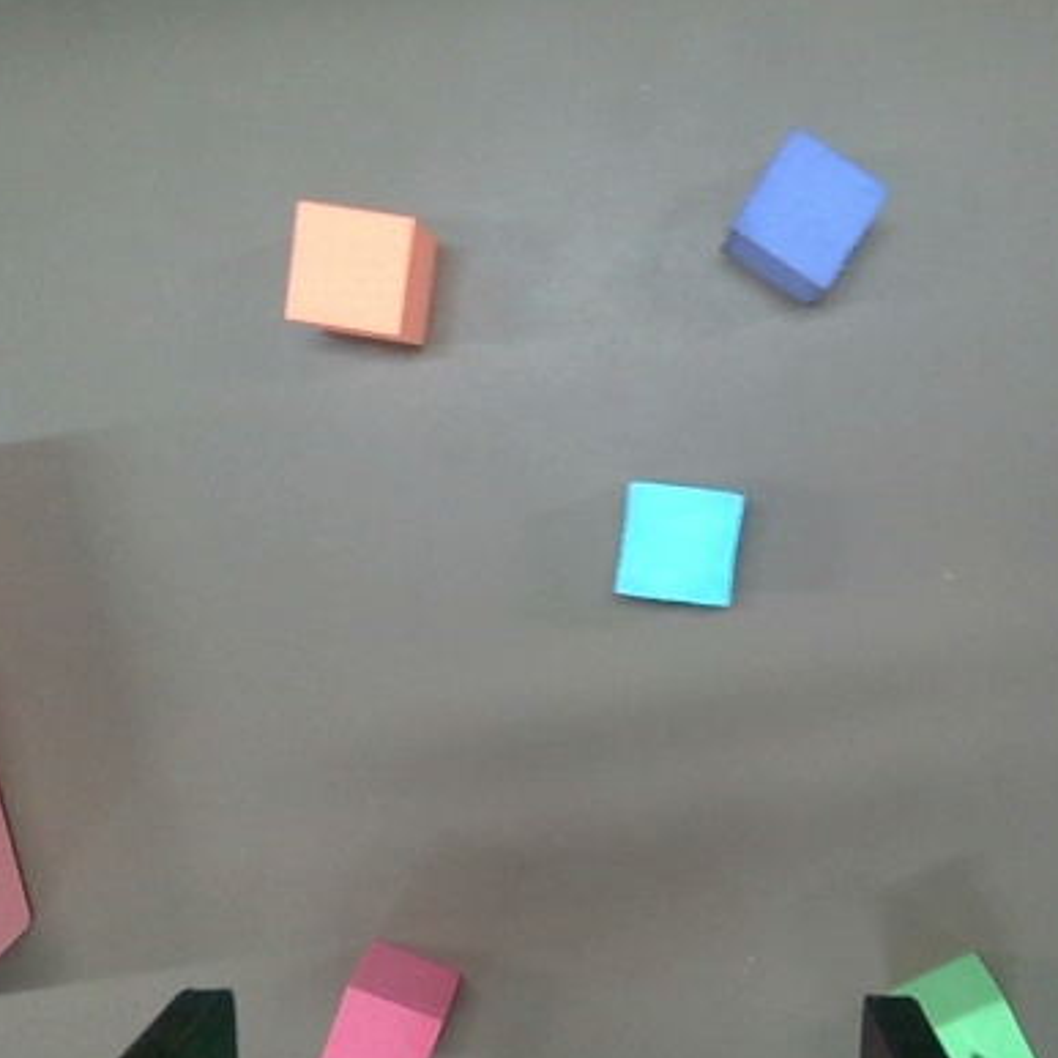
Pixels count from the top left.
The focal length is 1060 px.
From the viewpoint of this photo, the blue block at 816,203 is 530 mm away.
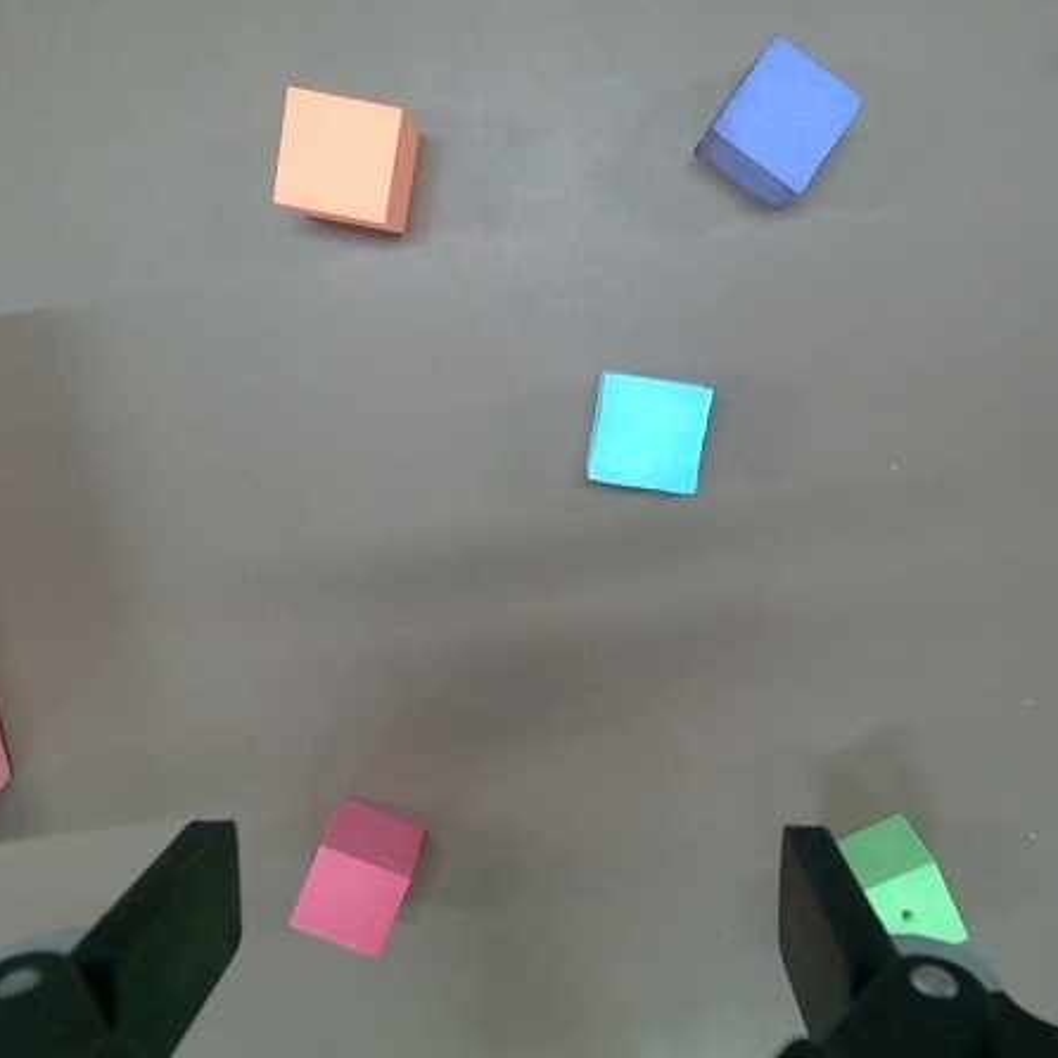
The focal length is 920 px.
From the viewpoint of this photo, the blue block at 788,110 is 476 mm away.
